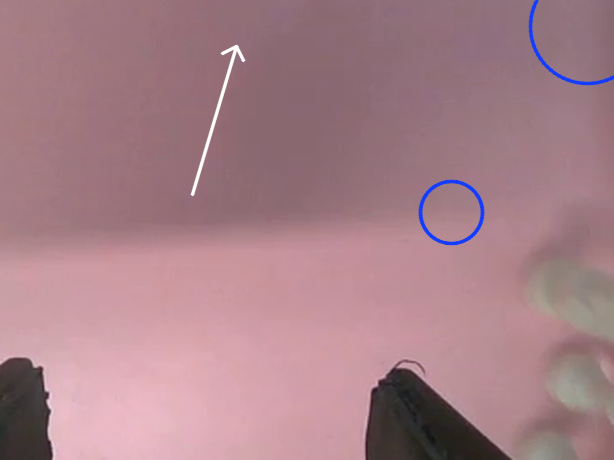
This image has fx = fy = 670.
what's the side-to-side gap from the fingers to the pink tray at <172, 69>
1.2cm left

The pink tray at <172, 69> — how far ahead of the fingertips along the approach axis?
9.1cm

